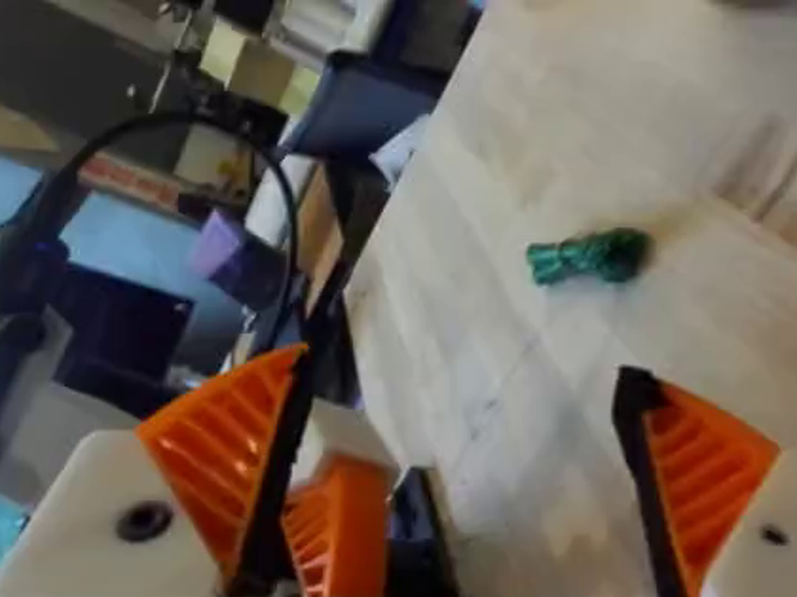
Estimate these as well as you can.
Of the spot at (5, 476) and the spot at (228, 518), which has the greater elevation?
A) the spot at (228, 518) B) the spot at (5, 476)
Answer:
B) the spot at (5, 476)
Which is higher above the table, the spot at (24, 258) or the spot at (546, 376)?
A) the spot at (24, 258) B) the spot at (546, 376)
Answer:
A) the spot at (24, 258)
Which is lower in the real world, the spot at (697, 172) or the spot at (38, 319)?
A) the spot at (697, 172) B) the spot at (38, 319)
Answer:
A) the spot at (697, 172)
